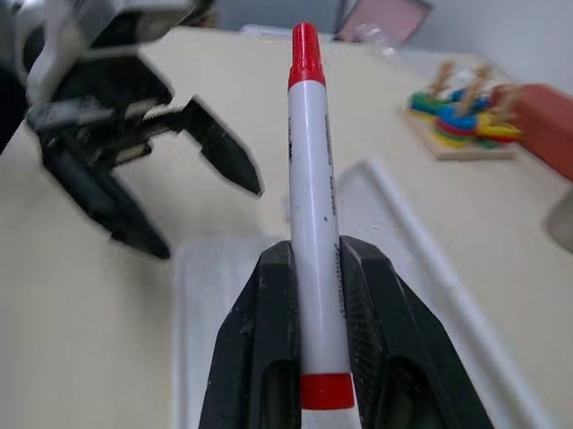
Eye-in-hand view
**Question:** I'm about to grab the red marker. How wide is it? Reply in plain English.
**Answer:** Somewhere near 1.3 cm.

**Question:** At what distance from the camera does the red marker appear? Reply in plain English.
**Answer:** 9.6 cm.

